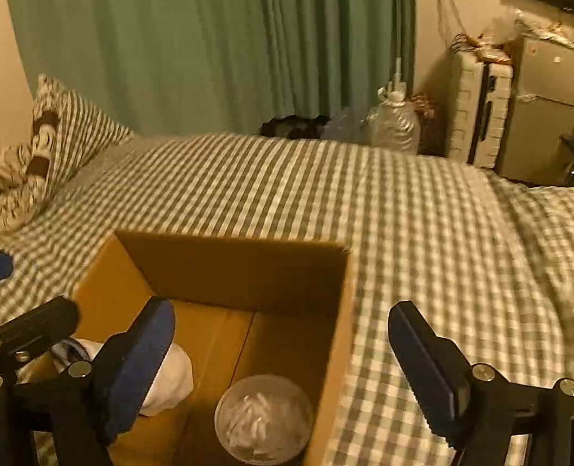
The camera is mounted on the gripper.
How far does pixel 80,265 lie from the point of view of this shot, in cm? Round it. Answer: 40
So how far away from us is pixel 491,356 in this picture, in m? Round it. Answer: 0.26
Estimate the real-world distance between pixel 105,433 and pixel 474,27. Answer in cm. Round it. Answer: 207
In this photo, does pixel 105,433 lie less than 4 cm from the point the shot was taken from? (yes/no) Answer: No
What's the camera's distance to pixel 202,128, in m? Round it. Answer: 1.42
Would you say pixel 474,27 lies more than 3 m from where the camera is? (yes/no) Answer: No
